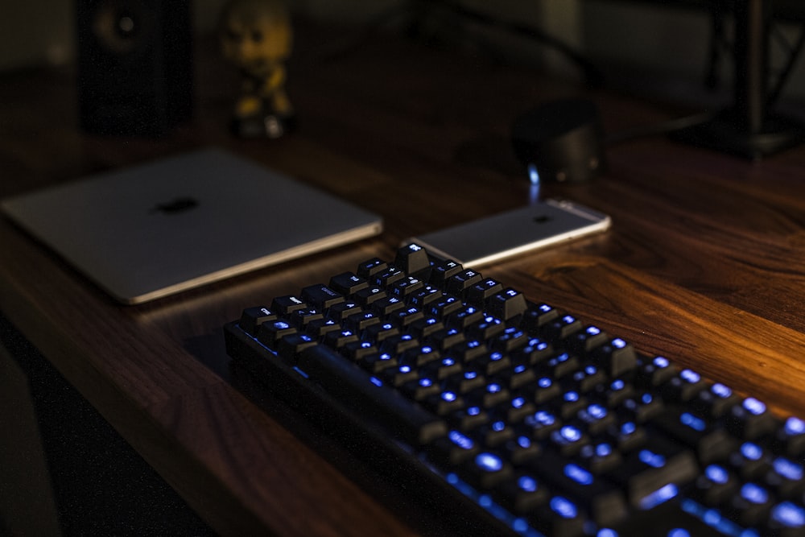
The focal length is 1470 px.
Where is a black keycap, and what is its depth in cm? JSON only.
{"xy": [371, 397], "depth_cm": 85.5}
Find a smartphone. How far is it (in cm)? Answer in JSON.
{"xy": [514, 232], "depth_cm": 111.4}
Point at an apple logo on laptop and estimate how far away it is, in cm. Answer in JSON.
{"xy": [175, 205], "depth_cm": 120.1}
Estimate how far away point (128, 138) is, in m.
1.428
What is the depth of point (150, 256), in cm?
110.0
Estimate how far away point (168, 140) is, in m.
1.415
